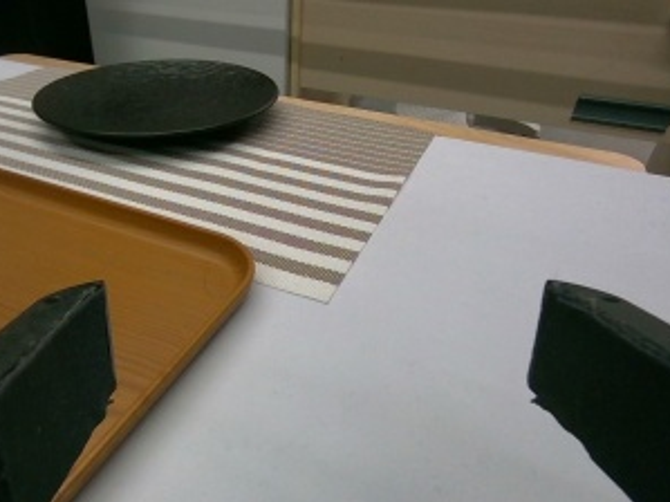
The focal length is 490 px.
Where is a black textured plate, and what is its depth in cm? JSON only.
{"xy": [153, 99], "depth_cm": 44.9}
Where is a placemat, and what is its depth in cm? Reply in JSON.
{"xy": [287, 184], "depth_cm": 33.3}
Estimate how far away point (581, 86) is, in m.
1.215
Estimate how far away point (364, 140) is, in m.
0.403
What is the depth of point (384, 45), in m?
1.365
